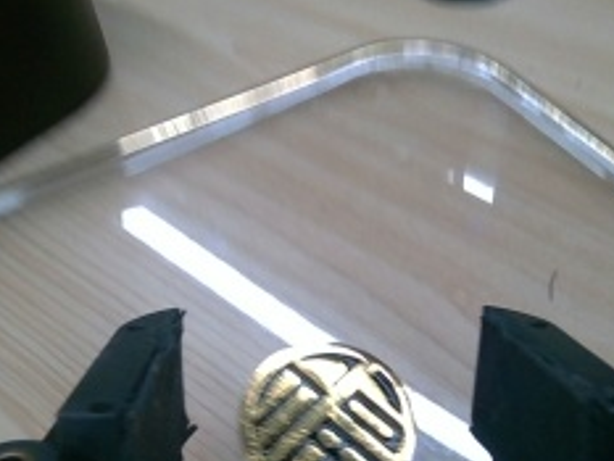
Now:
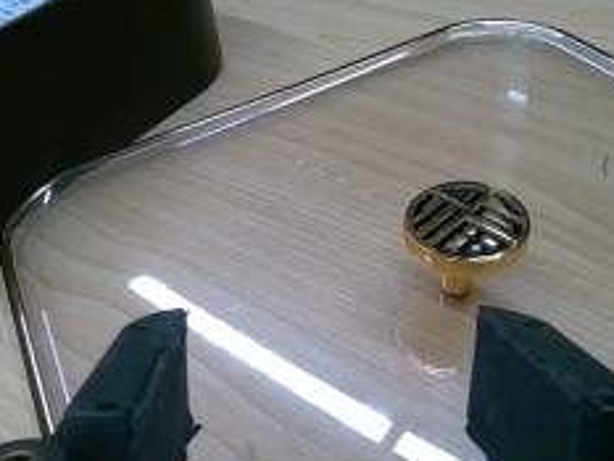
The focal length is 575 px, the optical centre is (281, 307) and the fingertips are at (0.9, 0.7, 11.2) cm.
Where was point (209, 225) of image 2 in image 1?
[36, 328]
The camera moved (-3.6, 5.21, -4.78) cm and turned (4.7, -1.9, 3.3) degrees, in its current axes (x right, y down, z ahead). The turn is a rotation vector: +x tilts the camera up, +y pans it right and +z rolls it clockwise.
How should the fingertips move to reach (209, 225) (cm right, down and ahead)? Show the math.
Match in image 1: (36, 328)
Lens distortion: small
Without the rotation = (36, 328) rotated by (-4.7, 1.9, -3.3) degrees = (59, 388)
Parallax in y = 388 − 225 = 163 px
Pixels from centre = 388 − 307 = 81 px
Depth = (focal length × move down − pixels from centre × move ahead) / parallax = (575 × 5.21 − 81 × (-4.78)) / 163 = (2995.75 − (-387.18)) / 163 = 3382.93 / 163 = 20.8 cm
Right of the camera = (x − centre x) × depth / focal length = (209 − 281) × 20.8 / 575 = -2.6 cm
Down from the camera = (y − centre y) × depth / focal length = (225 − 307) × 20.8 / 575 = -3.0 cm
Offset = (right, down, depth) − fingertips = (-2.6, -3.0, 20.8) − (0.9, 0.7, 11.2) = (-3.5, -3.7, 9.6) cm
Would closing now pinch that exact spot? no
